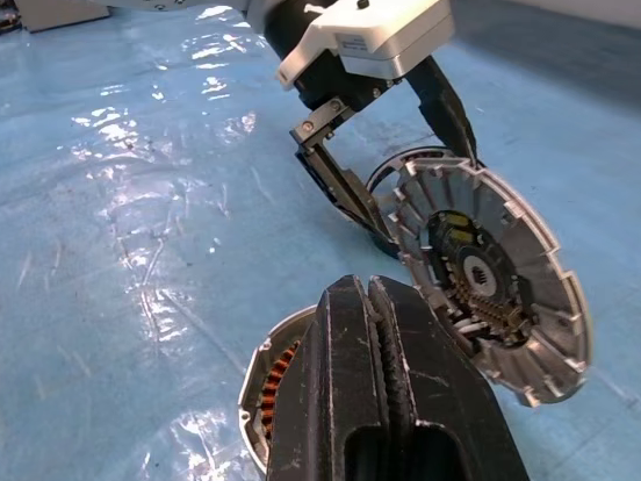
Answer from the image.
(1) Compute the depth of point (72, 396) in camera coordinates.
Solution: about 8.6 inches
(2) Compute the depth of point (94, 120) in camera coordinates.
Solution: about 17.5 inches
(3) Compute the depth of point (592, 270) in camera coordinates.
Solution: about 10.4 inches
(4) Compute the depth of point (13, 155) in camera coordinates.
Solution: about 15.8 inches
